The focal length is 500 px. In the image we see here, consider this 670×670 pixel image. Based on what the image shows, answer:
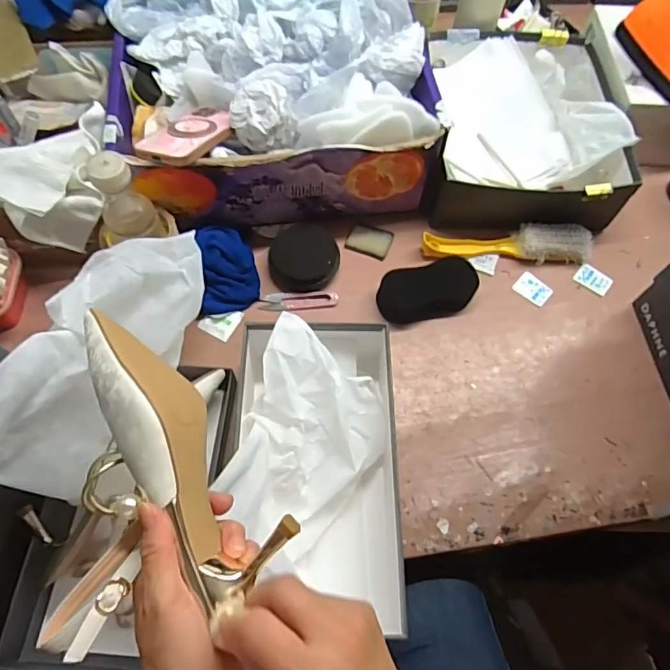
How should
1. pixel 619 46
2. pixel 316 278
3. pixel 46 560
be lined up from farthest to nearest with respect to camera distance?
pixel 619 46
pixel 316 278
pixel 46 560

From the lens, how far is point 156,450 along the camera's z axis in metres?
0.311

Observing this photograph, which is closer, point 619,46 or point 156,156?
point 156,156

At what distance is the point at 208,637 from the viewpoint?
28.4 cm

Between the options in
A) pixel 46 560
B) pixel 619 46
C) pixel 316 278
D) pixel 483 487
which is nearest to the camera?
pixel 46 560

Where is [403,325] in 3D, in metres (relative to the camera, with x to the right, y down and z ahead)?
(0.087, -0.012, 0.637)

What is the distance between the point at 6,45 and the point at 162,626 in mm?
777

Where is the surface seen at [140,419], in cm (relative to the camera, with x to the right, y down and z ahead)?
(-12.2, 5.3, 31.2)

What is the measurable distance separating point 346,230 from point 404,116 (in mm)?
179

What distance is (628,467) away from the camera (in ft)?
1.823

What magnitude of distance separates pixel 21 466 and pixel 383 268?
1.523 ft

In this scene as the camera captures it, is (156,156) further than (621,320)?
No

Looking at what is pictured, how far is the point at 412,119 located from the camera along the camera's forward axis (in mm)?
586

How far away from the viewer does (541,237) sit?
0.662 meters

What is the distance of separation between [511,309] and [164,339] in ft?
1.429

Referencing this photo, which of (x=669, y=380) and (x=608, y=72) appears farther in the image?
(x=608, y=72)

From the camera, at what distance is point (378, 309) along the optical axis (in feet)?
2.121

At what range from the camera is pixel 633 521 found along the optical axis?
1.788 ft

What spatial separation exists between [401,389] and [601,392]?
246mm

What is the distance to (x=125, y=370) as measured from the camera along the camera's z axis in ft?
1.080

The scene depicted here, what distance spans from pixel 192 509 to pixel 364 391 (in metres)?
0.239

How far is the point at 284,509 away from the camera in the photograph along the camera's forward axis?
498 millimetres

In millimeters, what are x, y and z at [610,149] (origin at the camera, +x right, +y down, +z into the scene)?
(368, -247, 661)
